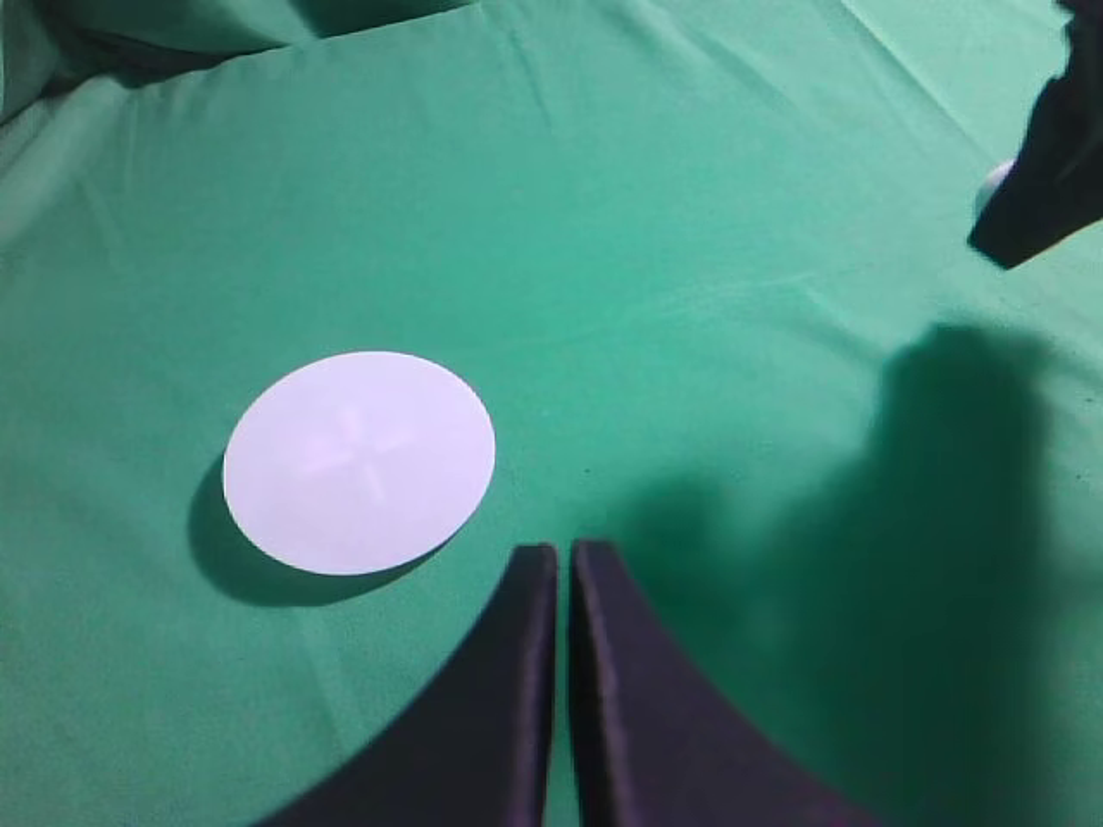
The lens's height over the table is 308 millimeters.
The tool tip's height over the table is 195 millimeters.
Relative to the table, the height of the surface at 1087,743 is 0 millimeters.
